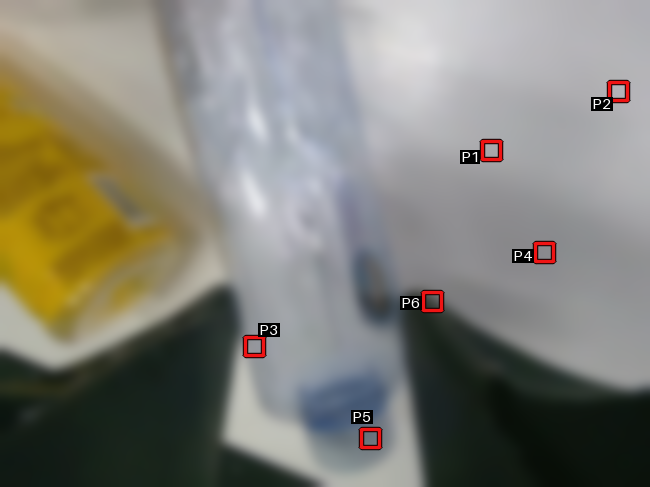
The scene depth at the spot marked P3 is 0.127 m.
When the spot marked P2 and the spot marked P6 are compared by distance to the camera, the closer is the spot marked P6.
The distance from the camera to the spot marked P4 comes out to 0.205 m.
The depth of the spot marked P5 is 0.131 m.
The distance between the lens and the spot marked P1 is 0.199 m.
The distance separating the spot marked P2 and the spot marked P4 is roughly 0.075 m.
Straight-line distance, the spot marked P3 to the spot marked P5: 0.045 m.
